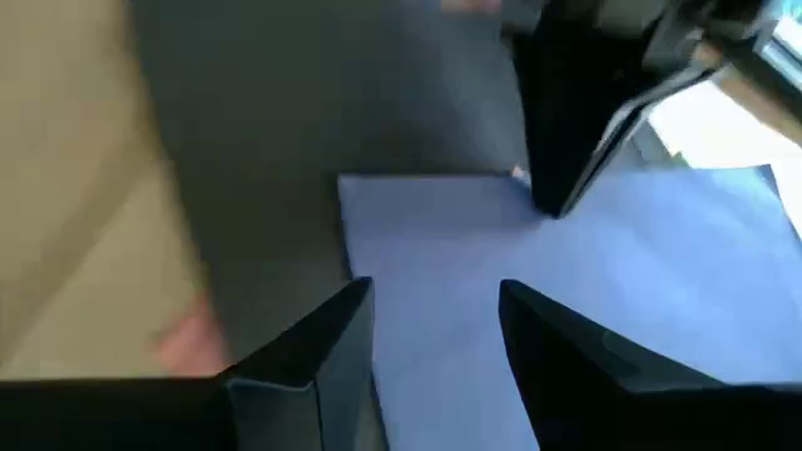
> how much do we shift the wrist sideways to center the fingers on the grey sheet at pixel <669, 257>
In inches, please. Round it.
5 in right.
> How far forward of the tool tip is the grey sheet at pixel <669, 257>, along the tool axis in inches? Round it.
3 in.
